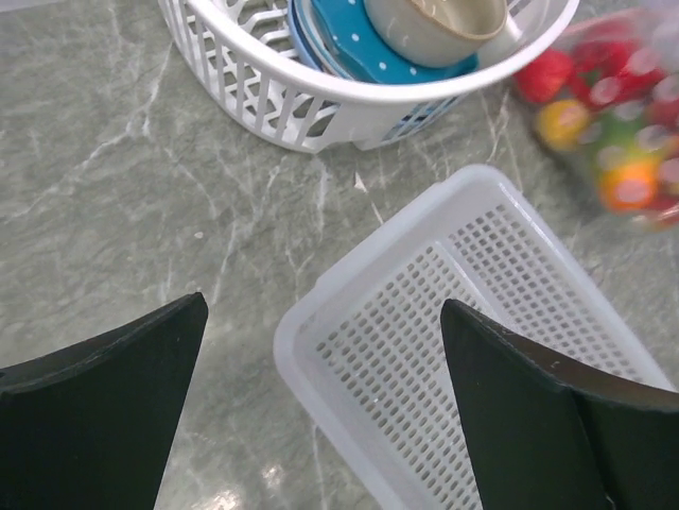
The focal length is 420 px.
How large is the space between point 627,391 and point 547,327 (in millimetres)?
396

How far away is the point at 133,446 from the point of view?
100 millimetres

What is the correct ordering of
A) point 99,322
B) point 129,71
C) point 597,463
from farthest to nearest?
point 129,71
point 99,322
point 597,463

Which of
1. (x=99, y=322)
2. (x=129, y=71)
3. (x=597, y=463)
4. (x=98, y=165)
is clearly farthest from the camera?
(x=129, y=71)

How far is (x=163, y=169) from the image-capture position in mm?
400

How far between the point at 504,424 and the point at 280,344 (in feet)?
0.71

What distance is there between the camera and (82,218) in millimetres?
371

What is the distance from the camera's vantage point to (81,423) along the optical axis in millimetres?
80

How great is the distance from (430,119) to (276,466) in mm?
370

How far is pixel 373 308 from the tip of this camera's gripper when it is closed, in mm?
285

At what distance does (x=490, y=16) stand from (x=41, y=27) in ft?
1.44

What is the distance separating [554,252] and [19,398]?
1.306ft

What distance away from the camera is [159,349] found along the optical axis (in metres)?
0.11

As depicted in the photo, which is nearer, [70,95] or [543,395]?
[543,395]

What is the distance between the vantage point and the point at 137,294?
37.0 centimetres

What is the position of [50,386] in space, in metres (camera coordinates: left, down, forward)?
(0.050, 0.022, 0.071)

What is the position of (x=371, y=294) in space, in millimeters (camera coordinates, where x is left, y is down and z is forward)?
(-35, 38, 430)

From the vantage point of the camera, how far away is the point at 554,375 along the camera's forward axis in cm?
8.1

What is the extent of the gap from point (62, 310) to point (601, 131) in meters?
0.57

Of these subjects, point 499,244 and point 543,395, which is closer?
point 543,395

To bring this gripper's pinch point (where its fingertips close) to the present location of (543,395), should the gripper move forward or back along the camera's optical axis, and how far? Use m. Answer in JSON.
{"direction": "back", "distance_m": 0.073}

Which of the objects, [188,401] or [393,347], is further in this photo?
[393,347]

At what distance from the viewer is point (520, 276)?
0.42m

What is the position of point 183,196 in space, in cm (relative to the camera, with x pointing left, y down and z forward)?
(15.0, -5.9, 40.0)

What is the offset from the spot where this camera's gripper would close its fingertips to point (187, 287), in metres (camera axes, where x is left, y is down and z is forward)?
(0.133, 0.010, 0.234)

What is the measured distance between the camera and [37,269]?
353 mm

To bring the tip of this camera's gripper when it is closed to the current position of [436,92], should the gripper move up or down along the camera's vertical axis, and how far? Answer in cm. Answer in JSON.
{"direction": "up", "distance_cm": 14.1}
